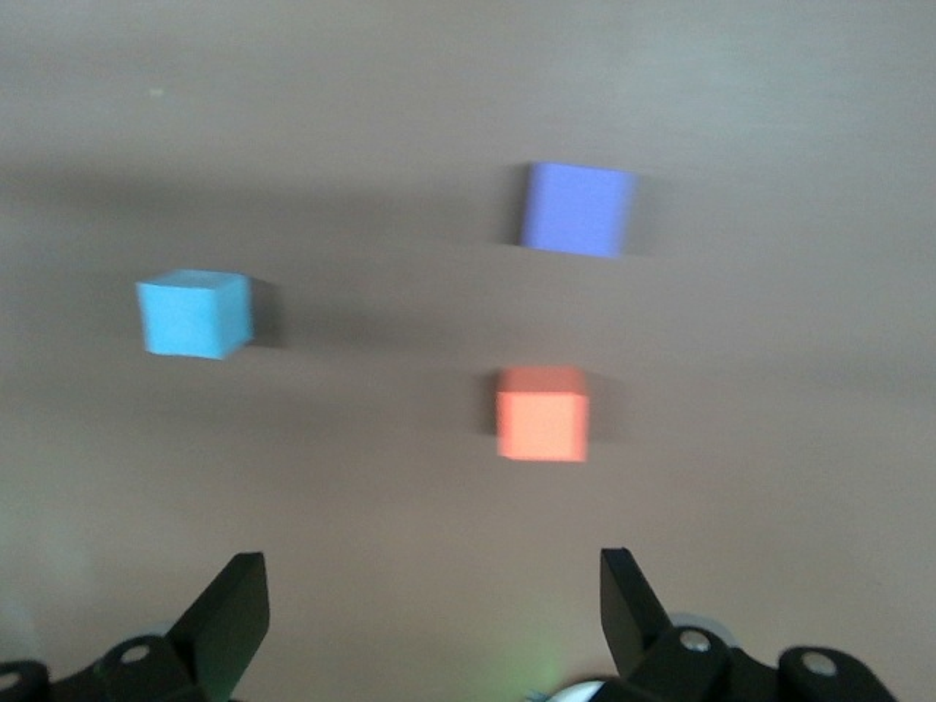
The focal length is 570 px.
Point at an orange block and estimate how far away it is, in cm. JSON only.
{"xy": [541, 398], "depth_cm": 46.5}
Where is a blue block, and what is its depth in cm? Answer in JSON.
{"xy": [196, 310], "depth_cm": 46.2}
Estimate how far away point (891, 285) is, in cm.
46.3
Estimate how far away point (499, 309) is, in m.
0.500
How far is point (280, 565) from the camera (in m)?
0.631
